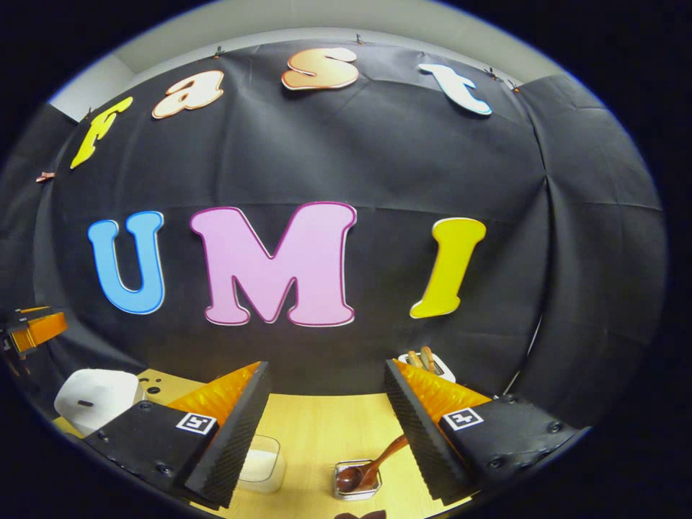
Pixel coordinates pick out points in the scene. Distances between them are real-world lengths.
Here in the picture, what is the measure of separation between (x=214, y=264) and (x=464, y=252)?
60.5cm

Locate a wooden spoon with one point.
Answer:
[378,461]

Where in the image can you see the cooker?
(94, 398)

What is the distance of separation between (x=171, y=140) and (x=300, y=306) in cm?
61.2

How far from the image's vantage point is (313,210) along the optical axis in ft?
1.515

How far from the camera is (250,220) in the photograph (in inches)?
17.62

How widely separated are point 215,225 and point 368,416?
698mm

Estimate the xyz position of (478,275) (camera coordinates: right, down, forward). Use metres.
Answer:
(0.380, 0.049, 0.576)

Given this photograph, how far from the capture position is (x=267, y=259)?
0.463m

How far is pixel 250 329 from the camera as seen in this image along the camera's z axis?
19.96 inches

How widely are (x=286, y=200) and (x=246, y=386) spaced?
0.424 meters

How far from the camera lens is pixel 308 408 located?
1.825 feet

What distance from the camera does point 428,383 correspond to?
0.102 m

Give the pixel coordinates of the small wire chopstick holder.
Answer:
(357, 484)

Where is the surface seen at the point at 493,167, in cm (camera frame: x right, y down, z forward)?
(43.2, -29.7, 51.2)

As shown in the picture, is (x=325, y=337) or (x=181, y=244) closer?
(x=181, y=244)

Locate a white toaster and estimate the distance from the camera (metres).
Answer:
(429, 362), 0.548 metres

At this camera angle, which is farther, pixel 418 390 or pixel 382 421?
pixel 382 421

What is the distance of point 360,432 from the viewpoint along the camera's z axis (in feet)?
1.441

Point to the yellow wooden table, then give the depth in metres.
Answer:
(324, 432), 0.441 metres

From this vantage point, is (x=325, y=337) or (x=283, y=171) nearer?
(x=283, y=171)

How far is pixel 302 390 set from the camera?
602mm
